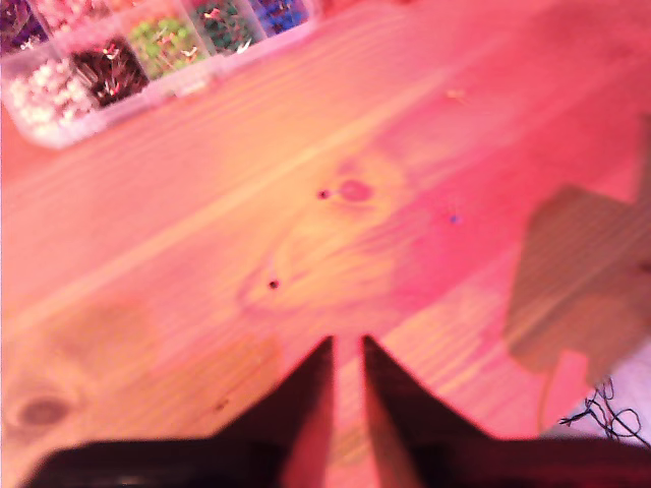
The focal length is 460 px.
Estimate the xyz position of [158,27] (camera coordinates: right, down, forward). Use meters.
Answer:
(-0.071, -0.090, 0.189)

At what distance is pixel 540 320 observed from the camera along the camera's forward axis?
23.2 cm

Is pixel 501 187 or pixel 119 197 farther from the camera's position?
pixel 501 187

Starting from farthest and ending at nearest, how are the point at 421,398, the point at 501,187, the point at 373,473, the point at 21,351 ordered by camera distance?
1. the point at 501,187
2. the point at 373,473
3. the point at 21,351
4. the point at 421,398

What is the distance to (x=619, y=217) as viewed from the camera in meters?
0.247

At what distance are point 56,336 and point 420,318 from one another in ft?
0.511

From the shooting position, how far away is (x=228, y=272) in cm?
20.0

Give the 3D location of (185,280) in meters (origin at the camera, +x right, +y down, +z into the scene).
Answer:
(-0.063, 0.013, 0.196)

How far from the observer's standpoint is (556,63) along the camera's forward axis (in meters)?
0.244

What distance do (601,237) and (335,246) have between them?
0.144 meters

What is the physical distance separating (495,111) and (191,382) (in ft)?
0.637

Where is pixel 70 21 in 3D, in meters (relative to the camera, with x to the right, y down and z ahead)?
(-0.104, -0.090, 0.182)

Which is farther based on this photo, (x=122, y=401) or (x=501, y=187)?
(x=501, y=187)

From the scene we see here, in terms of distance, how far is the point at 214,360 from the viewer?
0.197m

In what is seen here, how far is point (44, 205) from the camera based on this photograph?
0.186m

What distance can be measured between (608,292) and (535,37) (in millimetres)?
139

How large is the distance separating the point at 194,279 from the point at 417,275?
0.102 meters

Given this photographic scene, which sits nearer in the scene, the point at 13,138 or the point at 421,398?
the point at 421,398

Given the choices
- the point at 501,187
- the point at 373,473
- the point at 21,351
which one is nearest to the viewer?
the point at 21,351

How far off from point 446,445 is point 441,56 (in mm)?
213

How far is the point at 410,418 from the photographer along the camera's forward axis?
86mm

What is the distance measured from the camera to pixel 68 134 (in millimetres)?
182

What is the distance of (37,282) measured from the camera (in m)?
0.184
